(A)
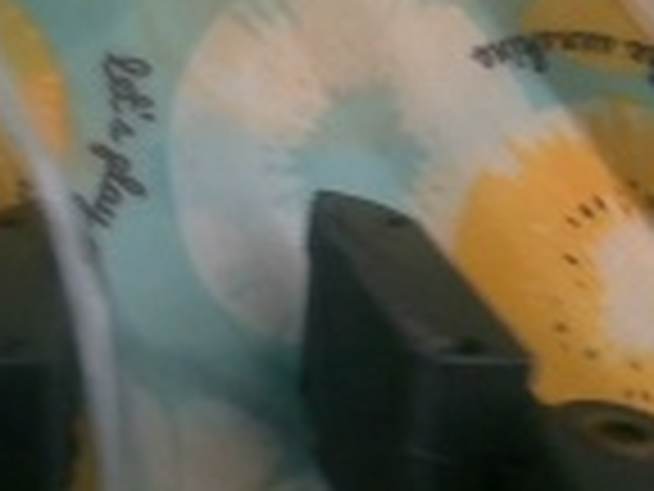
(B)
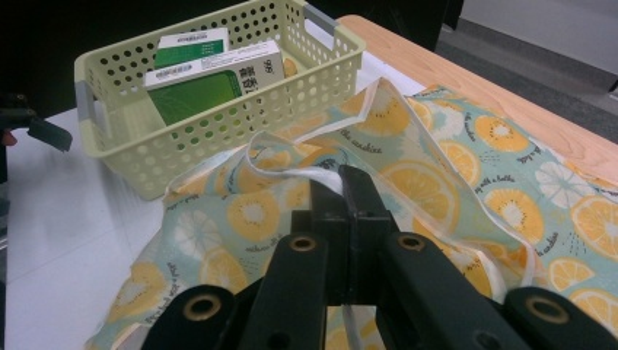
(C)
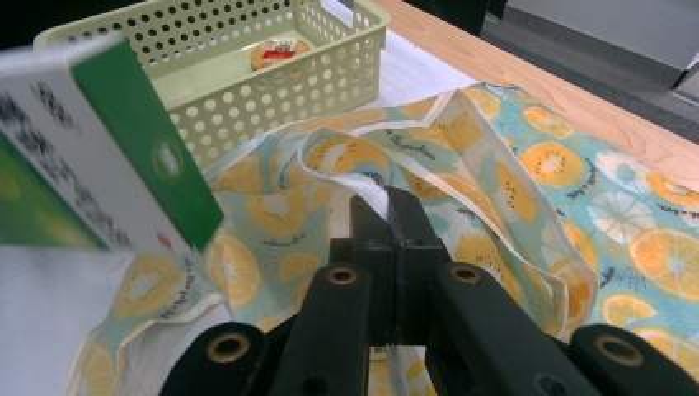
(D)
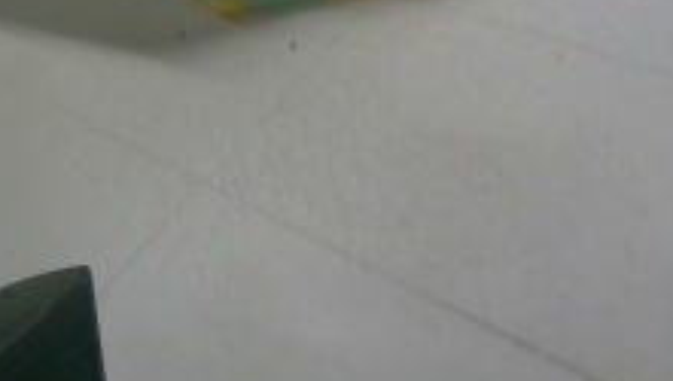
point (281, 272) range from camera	16.5 centimeters
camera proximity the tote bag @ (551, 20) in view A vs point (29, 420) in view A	point (29, 420) in view A
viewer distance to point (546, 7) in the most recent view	20.7 centimeters
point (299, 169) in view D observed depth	18.4 centimeters
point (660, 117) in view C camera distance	122.9 centimeters
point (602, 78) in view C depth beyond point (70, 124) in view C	125.3 centimeters
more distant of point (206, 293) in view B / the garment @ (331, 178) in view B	the garment @ (331, 178) in view B
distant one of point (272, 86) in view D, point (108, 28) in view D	point (108, 28) in view D
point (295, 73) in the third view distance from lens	30.6 centimeters
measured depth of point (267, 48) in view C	41.3 centimeters
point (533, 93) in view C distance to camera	40.0 centimeters
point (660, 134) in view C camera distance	34.5 centimeters
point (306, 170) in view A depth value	10.2 centimeters
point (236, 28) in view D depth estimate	22.4 centimeters
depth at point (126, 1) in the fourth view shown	24.4 centimeters
